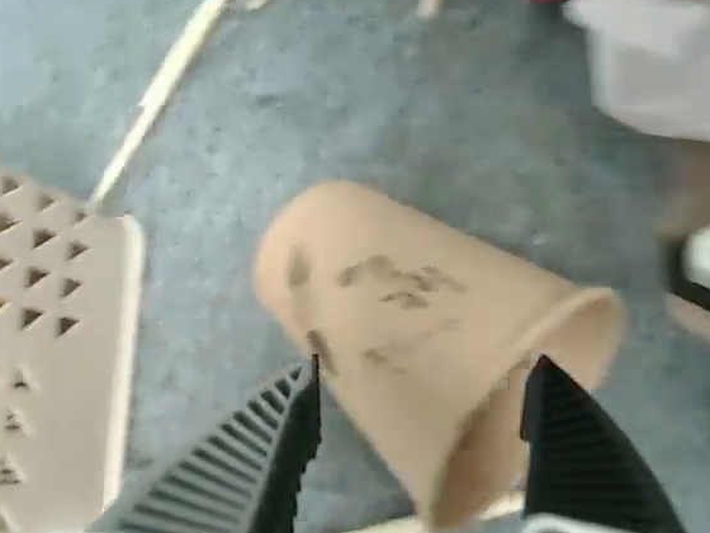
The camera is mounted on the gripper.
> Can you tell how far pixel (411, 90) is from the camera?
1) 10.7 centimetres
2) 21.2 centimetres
2)
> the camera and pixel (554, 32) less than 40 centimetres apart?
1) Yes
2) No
1)
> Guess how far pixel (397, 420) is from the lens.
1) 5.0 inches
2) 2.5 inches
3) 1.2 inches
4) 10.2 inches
1)
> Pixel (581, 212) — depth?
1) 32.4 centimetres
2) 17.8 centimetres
2)
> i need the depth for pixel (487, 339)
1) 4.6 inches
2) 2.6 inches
1)
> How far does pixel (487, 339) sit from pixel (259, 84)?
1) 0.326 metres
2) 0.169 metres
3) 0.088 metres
2)
